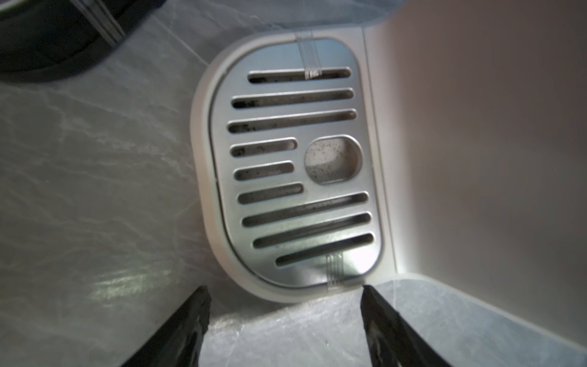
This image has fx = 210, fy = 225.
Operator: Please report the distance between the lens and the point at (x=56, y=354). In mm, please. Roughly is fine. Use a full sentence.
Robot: Looking through the camera, the point at (x=56, y=354) is about 90 mm away.
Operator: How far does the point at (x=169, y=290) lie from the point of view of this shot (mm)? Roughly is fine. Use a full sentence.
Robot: Measured from the camera, the point at (x=169, y=290) is 101 mm away.
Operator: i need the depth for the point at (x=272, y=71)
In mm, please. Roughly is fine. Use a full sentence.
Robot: The point at (x=272, y=71) lies at roughly 97 mm from the camera.
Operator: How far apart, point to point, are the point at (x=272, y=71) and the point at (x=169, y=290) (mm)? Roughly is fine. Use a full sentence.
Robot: The distance of the point at (x=272, y=71) from the point at (x=169, y=290) is about 111 mm.
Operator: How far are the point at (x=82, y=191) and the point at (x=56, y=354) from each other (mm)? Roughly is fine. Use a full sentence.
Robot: The straight-line distance between the point at (x=82, y=191) and the point at (x=56, y=354) is 68 mm.
